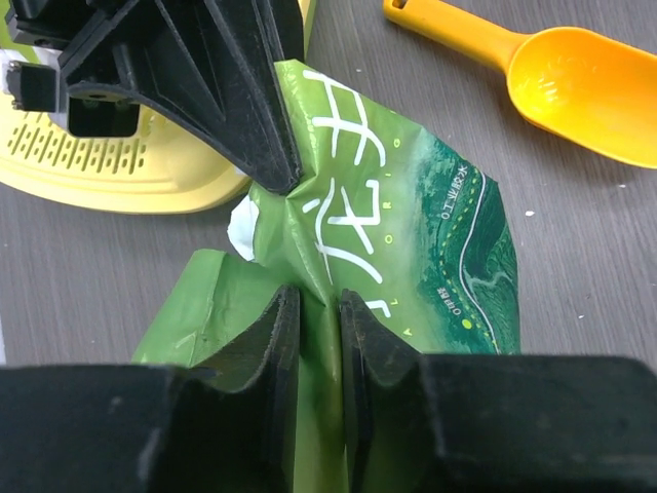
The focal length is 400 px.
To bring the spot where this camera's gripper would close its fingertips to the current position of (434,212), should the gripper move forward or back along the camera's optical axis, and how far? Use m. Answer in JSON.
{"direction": "forward", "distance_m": 0.032}

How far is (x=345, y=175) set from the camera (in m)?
0.15

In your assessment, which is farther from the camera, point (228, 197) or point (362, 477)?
point (228, 197)

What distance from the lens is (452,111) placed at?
307 mm

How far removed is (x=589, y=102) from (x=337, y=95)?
0.678 feet

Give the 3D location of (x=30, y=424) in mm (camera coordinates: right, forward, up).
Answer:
(-23, 31, -14)

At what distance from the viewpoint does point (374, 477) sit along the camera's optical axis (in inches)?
2.58

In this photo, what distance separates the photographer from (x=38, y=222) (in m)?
0.41

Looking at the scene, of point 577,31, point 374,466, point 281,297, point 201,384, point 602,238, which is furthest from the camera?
point 602,238

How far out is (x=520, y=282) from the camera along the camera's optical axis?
11.49 inches

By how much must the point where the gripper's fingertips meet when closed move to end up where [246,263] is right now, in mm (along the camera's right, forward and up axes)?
(-29, 7, 13)

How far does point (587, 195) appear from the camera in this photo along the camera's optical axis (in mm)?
282

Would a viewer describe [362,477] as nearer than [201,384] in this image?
No

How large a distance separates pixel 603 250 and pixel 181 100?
28.4cm

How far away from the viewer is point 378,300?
163 millimetres

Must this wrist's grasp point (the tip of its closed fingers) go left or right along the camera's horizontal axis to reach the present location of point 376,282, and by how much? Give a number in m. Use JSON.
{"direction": "right", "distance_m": 0.022}

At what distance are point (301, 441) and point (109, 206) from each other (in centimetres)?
22.9

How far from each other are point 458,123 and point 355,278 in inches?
7.99

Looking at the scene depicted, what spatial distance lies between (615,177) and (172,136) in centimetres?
30.1

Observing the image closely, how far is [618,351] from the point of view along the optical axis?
0.28 m

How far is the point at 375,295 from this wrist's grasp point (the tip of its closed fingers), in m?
0.03

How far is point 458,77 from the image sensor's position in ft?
1.01

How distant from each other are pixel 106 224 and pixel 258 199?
0.30 m

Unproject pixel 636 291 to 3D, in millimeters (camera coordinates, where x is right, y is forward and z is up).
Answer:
(211, 273, -29)

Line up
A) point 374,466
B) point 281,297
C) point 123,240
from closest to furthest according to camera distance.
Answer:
point 374,466 < point 281,297 < point 123,240

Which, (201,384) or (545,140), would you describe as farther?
(545,140)

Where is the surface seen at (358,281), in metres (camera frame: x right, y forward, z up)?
(0.011, 0.158, -0.013)
